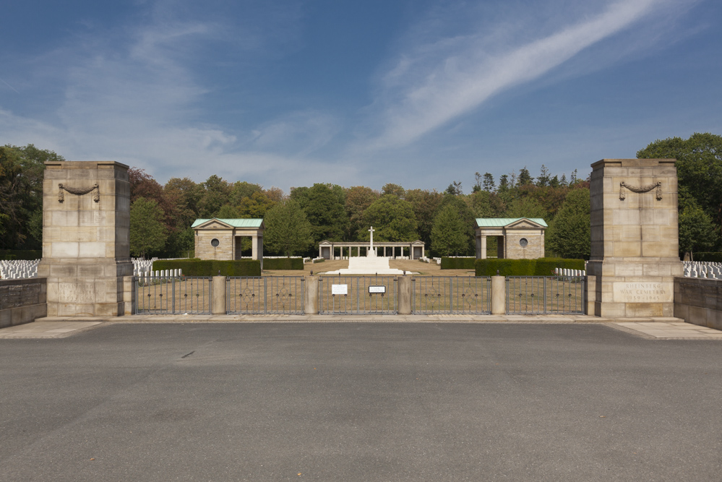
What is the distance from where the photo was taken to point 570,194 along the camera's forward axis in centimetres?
7148

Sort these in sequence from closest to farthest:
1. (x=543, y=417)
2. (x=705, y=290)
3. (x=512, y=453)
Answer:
(x=512, y=453)
(x=543, y=417)
(x=705, y=290)

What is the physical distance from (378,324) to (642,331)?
7275mm

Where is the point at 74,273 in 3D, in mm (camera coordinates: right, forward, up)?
(-9544, 14507, -1089)

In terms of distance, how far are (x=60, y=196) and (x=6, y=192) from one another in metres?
50.1

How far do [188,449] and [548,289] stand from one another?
24.9 metres

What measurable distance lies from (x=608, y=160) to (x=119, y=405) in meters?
14.9

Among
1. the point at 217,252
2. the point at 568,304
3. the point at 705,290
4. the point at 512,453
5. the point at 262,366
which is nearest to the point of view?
the point at 512,453

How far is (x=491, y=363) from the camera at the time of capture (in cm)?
868

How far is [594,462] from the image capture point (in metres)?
4.75

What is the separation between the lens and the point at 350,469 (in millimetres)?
4574

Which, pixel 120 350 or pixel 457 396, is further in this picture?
pixel 120 350

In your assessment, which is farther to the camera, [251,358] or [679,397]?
[251,358]

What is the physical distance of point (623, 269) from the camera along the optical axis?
46.8 feet

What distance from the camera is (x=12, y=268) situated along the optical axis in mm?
32676

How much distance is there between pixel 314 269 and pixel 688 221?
43.9 metres

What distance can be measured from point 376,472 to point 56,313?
1431cm

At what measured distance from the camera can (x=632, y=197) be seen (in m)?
14.4

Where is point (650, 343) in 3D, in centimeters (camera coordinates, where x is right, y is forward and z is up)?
(705, 1060, -251)

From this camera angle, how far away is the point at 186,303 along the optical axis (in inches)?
674

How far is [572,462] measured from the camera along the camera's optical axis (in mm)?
4728

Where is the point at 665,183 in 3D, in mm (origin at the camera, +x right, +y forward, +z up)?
(9987, 14266, 1893)

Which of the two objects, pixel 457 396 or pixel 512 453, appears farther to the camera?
pixel 457 396
